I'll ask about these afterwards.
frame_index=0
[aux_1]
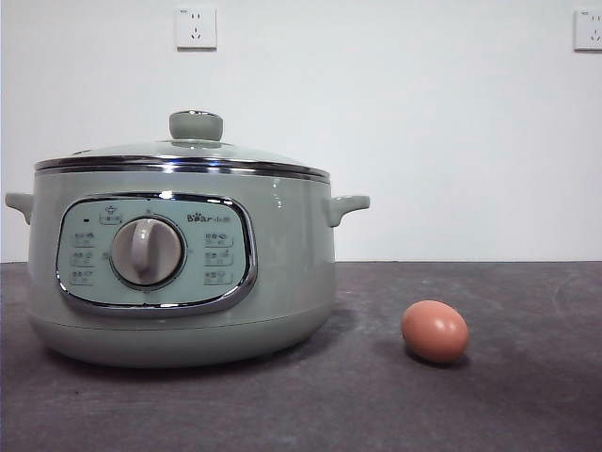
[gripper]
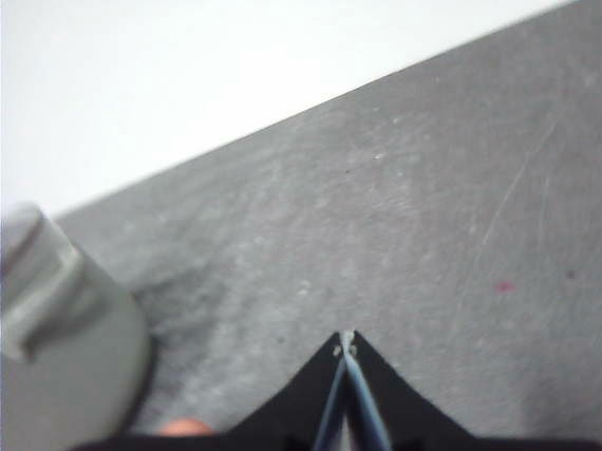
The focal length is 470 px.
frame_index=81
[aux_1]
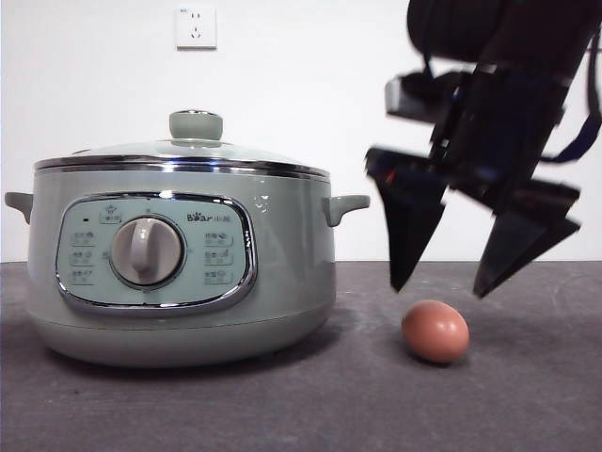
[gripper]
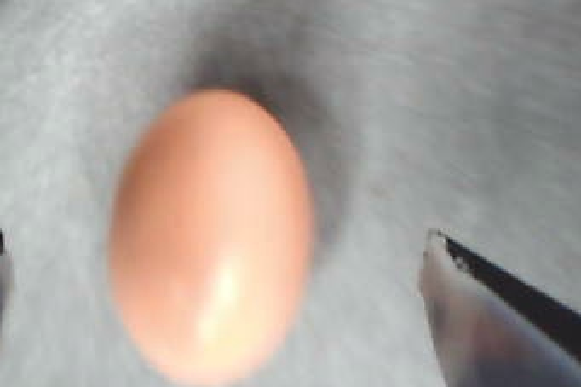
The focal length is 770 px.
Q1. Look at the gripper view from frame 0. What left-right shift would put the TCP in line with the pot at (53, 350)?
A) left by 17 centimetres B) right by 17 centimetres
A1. A)

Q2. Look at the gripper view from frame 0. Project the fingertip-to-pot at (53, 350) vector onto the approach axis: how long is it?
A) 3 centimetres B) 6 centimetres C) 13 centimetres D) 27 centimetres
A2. C)

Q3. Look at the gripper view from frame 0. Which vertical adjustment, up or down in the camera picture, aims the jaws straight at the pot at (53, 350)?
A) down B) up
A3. A)

